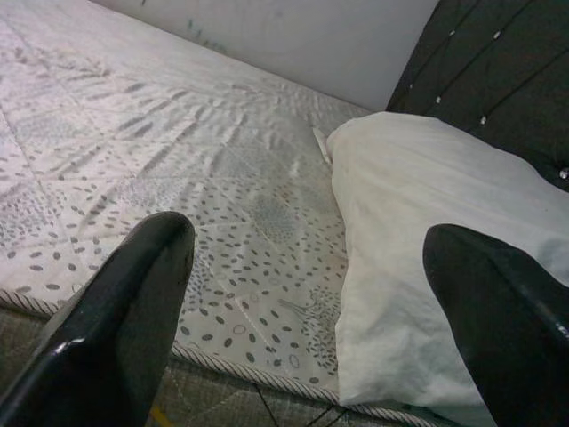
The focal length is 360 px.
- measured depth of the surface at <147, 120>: 58 centimetres
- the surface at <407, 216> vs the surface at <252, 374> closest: The surface at <252, 374>
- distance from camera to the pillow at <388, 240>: 33 centimetres
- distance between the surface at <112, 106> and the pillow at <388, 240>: 49 centimetres
